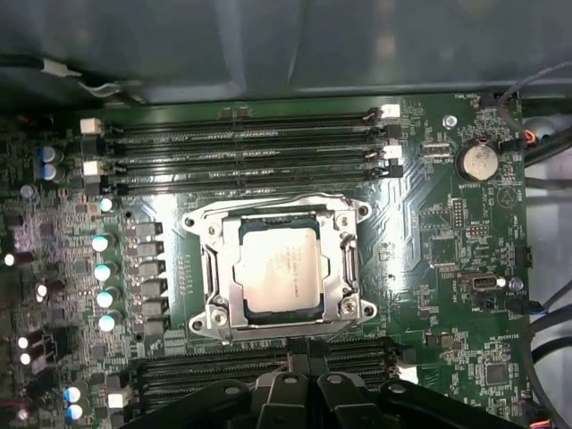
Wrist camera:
Depth of the cpu located at column 278, row 272 from the viewer?
=> I'd estimate 18.8 centimeters.
Now find how far the cpu located at column 278, row 272 is from the spot at column 166, row 38.
=> That's roughly 11.8 centimeters.
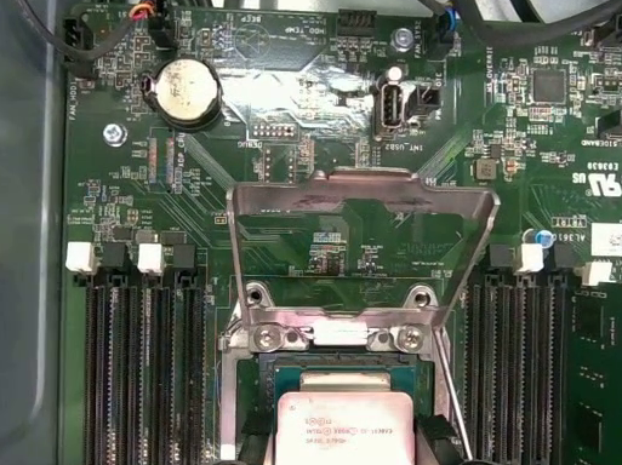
Depth of the motherboard located at column 296, row 135 from the viewer?
=> I'd estimate 16.3 centimeters.
Now find how far the cpu located at column 346, row 454 is from the motherboard located at column 296, row 135.
=> That's roughly 10.4 centimeters.
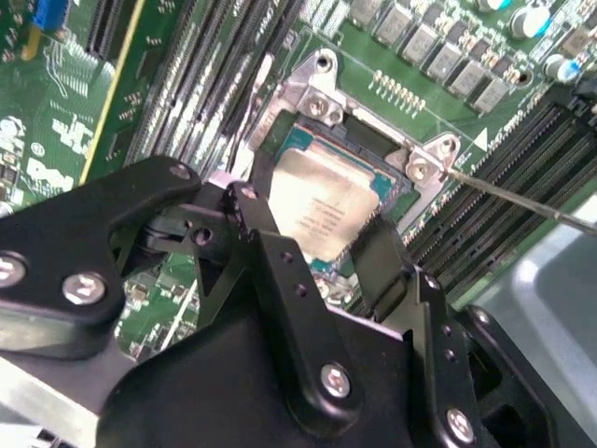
Depth of the thin metal lever located at column 523, row 200 from the viewer?
=> I'd estimate 14.9 centimeters.
Now find how far the cpu located at column 327, row 206 is from the spot at column 536, row 150.
=> That's roughly 8.2 centimeters.
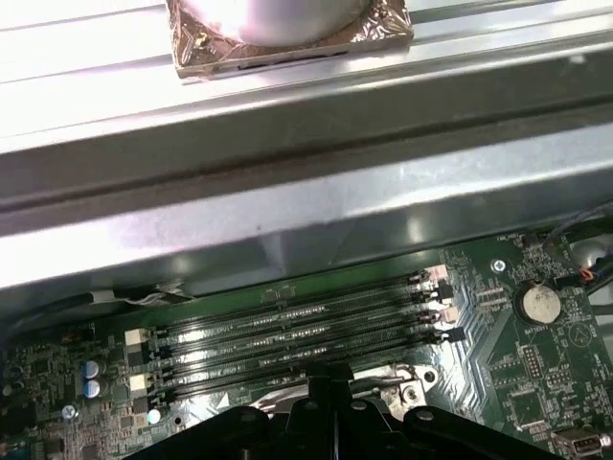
Depth of the spot at column 519, row 314 from the viewer?
=> I'd estimate 20.0 centimeters.
Now find how far the spot at column 555, row 355 is from the spot at column 519, row 314.
=> That's roughly 2.7 centimeters.
